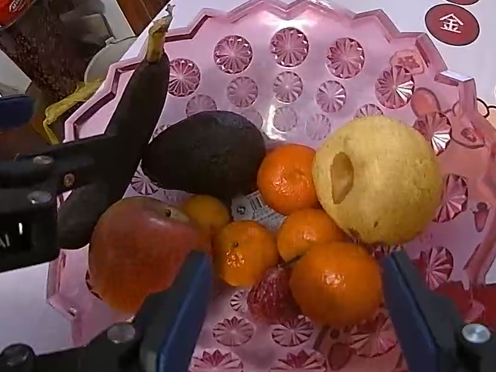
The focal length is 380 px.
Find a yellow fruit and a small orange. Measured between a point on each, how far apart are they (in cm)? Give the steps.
Yellow fruit: pixel (376, 173), depth ≈ 17.2 cm
Small orange: pixel (245, 252), depth ≈ 20.7 cm
Difference in the image plane ≈ 7.9 cm
Depth difference = 20.7 − 17.2 = 3.5 cm
Distance = √(difference in the image plane² + depth difference²) = √(7.9² + 3.5²) = 8.6 cm
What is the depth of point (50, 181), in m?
0.103
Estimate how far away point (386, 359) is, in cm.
15.3
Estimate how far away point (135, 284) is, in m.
0.168
